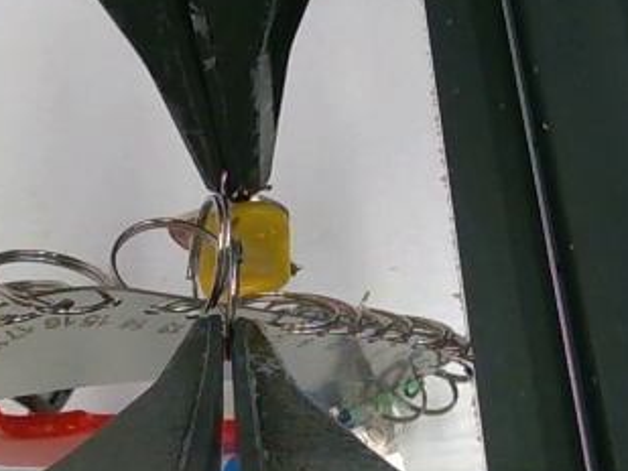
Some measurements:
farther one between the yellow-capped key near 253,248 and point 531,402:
Point 531,402.
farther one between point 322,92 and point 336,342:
Point 322,92.
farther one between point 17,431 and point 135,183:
Point 135,183.
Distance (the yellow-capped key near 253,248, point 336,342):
3.9 cm.
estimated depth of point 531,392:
26.9 cm.
